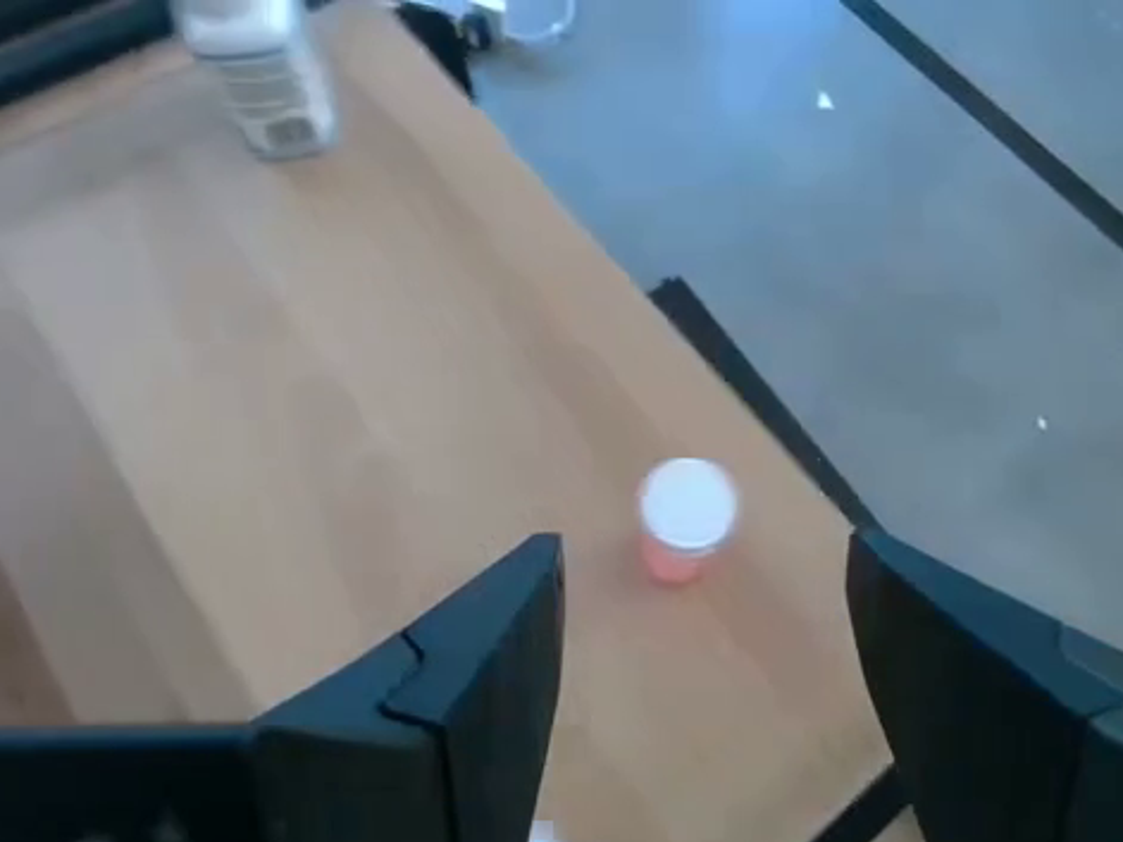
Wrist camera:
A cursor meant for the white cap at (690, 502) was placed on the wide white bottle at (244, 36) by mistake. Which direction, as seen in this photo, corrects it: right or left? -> right
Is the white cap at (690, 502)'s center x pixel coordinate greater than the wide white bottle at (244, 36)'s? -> yes
